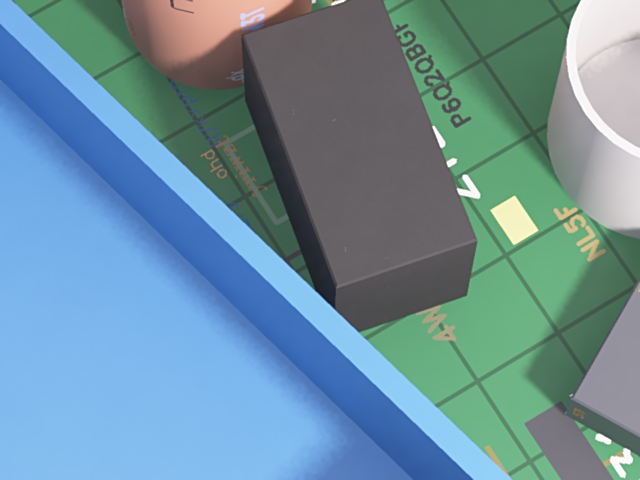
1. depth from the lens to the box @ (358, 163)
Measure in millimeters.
901
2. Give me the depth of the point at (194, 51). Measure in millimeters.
939
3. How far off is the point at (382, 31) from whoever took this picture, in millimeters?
916
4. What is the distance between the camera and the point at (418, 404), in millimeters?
863
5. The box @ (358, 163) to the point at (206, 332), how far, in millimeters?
92
